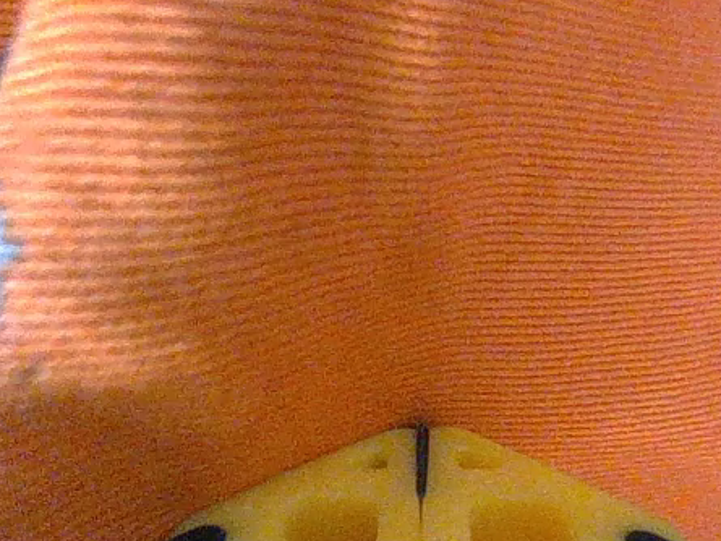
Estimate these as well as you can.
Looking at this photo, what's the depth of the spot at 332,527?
7.2 centimetres
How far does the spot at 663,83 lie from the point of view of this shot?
9.2 centimetres
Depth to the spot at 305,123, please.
6.3 centimetres
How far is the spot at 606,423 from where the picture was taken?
10.0 centimetres
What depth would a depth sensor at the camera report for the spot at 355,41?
6.2 centimetres
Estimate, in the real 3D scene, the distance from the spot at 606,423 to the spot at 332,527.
5.1 centimetres
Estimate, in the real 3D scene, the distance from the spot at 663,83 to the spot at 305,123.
6.2 centimetres
